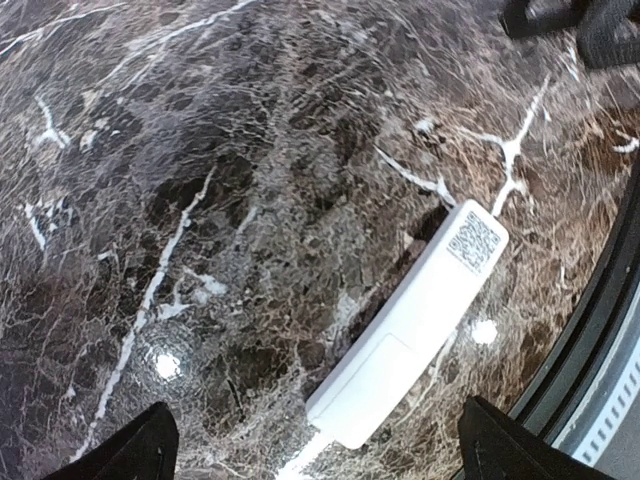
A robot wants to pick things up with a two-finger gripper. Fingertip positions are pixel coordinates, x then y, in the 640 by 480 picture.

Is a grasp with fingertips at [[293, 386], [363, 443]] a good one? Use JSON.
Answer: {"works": false, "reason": "off_balance"}

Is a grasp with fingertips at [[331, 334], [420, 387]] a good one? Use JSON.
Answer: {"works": true}

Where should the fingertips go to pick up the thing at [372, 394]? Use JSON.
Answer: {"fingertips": [[369, 289], [446, 350]]}

